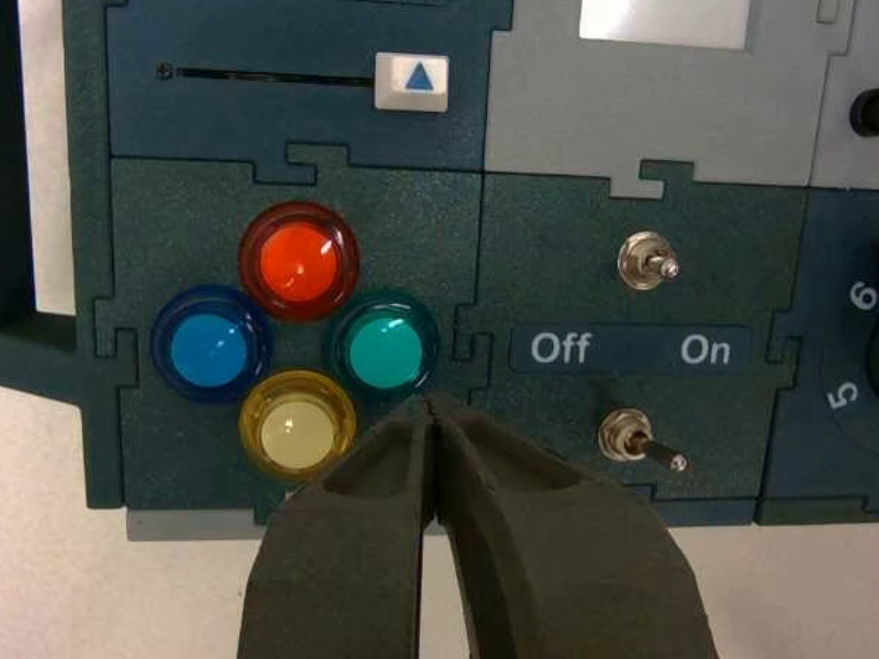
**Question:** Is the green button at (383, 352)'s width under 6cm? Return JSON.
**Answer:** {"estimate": true}

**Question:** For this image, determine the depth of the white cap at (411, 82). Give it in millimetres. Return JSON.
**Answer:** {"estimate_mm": 155}

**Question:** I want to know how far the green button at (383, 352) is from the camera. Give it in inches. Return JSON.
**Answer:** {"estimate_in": 6.8}

